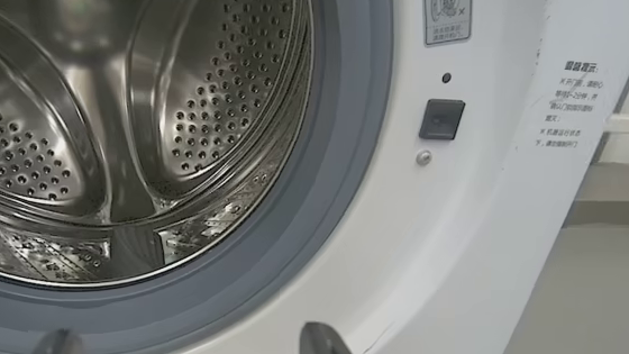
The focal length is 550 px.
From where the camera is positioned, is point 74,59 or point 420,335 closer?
point 420,335

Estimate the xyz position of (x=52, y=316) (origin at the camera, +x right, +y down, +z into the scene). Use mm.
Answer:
(-168, 89, 324)

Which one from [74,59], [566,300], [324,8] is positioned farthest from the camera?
[566,300]

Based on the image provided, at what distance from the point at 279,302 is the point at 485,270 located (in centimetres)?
13.2

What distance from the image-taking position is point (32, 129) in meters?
0.604

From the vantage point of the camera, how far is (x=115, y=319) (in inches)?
12.89

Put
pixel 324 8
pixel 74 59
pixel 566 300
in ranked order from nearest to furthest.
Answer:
pixel 324 8, pixel 74 59, pixel 566 300

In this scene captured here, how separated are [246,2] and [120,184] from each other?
253mm

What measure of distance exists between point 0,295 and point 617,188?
164.0 centimetres

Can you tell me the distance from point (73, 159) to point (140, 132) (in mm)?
89

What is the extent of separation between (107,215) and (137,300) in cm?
35.8

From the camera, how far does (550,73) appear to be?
32.4 cm

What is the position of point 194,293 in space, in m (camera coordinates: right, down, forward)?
(-0.074, 0.074, 0.335)

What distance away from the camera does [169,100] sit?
62.9 cm

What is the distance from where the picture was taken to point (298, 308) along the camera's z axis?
355 millimetres

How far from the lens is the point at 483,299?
376mm

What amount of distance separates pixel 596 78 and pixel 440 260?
0.417ft

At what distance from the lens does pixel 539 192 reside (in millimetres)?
354

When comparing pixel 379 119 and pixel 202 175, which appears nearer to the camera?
pixel 379 119

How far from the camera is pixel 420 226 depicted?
1.170 ft

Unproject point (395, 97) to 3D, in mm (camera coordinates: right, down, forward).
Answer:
(43, -41, 321)

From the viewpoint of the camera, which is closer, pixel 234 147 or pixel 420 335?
pixel 420 335

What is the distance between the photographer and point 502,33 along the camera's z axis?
1.056ft
